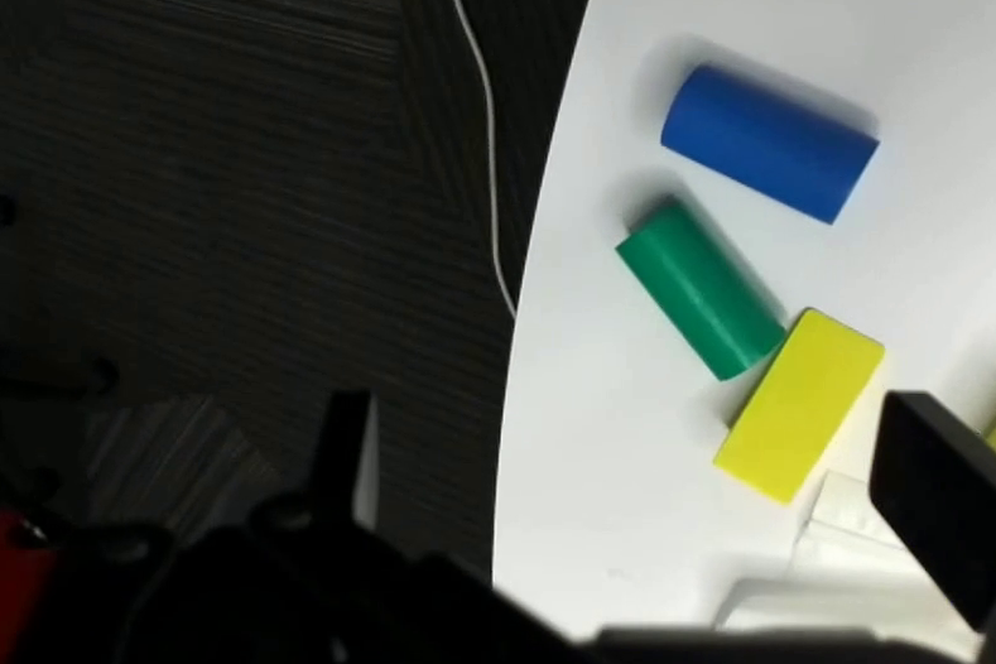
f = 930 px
[request] Tell me the width of the blue cylinder located at 740,130 in the real world. Round it.
[reply] Approximately 3cm.
[request] Quick question, how long is the blue cylinder located at 740,130? Round it.
[reply] Approximately 6cm.
